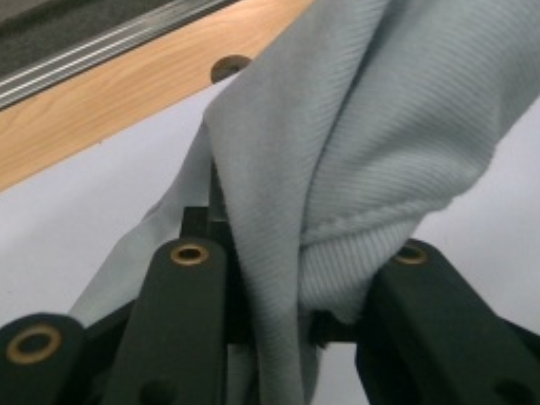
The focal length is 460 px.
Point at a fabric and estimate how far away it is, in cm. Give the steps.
Location: (353, 129)
Endpoints: (277, 42), (466, 187)
Size in pixels = sqrt((466 - 277)^2 + (187 - 42)^2) = 238 px
Physical size ≈ 3.9 cm
Distance = focal length * physical size / size in pixels = 460 * 3.9 / 238 = 7.5 cm
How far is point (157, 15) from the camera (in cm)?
130.3
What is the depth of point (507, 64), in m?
0.064
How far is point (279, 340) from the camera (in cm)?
7.7
